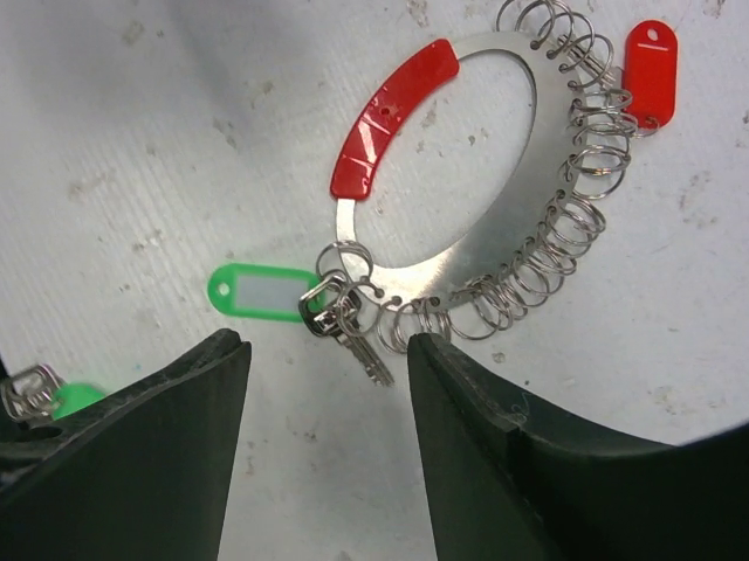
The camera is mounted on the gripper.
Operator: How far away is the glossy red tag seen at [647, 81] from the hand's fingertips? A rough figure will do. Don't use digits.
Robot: One hundred eighty-six millimetres
